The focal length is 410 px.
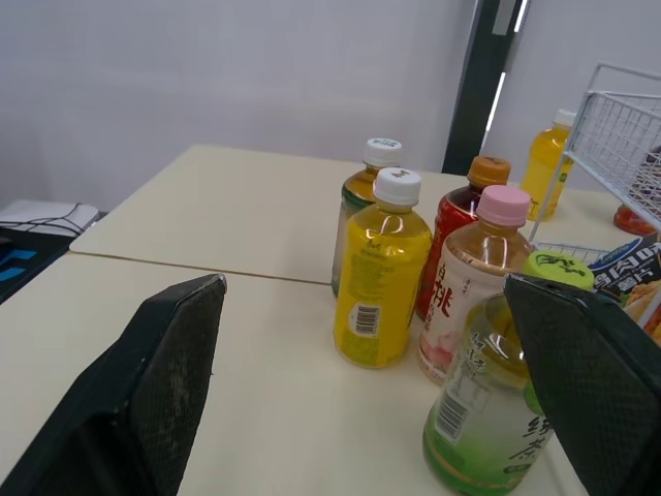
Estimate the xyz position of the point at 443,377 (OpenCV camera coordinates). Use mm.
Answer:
(83, 94, 296)

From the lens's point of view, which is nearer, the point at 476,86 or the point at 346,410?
the point at 346,410

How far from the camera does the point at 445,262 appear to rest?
0.271 m

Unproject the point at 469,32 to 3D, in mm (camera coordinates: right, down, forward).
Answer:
(260, -407, 751)

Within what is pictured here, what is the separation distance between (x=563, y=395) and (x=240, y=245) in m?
0.406

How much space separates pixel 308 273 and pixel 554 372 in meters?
0.345

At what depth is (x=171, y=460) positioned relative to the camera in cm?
6.8

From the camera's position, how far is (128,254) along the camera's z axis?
1.377 ft

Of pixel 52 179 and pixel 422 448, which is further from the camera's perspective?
pixel 52 179

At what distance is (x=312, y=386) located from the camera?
296 mm

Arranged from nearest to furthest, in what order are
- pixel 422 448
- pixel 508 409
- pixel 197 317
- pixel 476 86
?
pixel 197 317, pixel 508 409, pixel 422 448, pixel 476 86

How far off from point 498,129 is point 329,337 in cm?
67.5

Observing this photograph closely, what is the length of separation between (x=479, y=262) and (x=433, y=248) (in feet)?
0.301

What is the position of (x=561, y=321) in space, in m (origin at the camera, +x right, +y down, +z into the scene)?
(0.045, 0.014, 0.078)

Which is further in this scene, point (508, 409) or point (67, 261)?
point (67, 261)

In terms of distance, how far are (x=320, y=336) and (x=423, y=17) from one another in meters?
0.666

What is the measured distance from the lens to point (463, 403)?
209 millimetres

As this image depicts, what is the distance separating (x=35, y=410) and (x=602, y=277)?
0.439 metres

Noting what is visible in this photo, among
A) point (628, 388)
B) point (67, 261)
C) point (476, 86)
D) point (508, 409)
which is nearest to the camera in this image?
point (628, 388)

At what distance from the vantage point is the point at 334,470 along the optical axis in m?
0.244

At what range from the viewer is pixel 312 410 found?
0.279 m

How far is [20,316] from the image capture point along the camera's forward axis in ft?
1.083

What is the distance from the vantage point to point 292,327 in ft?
1.145
